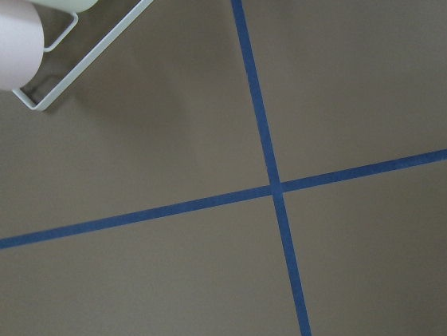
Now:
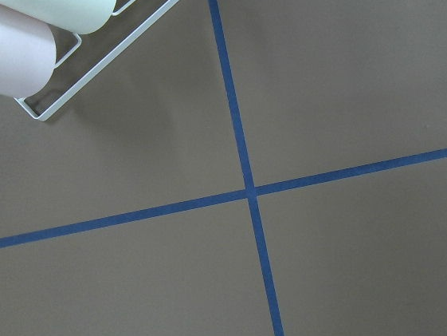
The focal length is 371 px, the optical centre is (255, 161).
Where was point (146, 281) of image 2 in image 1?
[162, 285]
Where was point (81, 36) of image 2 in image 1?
[78, 13]
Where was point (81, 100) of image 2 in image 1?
[83, 87]
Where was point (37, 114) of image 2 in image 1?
[34, 103]
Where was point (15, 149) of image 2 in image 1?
[14, 143]
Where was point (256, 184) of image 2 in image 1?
[282, 180]
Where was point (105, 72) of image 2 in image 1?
[108, 52]
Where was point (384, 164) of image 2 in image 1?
[431, 156]
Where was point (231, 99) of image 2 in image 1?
[252, 81]
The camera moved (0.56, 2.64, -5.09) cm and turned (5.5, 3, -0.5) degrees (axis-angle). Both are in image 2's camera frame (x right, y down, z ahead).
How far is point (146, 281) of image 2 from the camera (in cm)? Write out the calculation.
Same point in image 1: (162, 285)
Lens distortion: small
Without the rotation = (162, 285) rotated by (-5.5, -3, 0.5) degrees = (136, 327)
Parallax in y = 327 − 281 = 46 px
Pixels from centre = 327 − 161 = 166 px
Depth = (focal length × move down − pixels from centre × move ahead) / parallax = (371 × 2.64 − 166 × (-5.09)) / 46 = (979.44 − (-844.94)) / 46 = 1824.38 / 46 = 39.7 cm
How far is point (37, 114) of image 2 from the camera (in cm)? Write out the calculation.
Same point in image 1: (34, 103)
Lens distortion: small
Without the rotation = (34, 103) rotated by (-5.5, -3, 0.5) degrees = (10, 136)
Parallax in x = 10 − 37 = -27 px
Pixels from centre = 10 − 255 = -245 px
Depth = (focal length × move right − pixels from centre × move ahead) / parallax = (371 × 0.56 − (-245) × (-5.09)) / (-27) = (207.76 − 1247.05) / (-27) = -1039.29 / (-27) = 38.5 cm
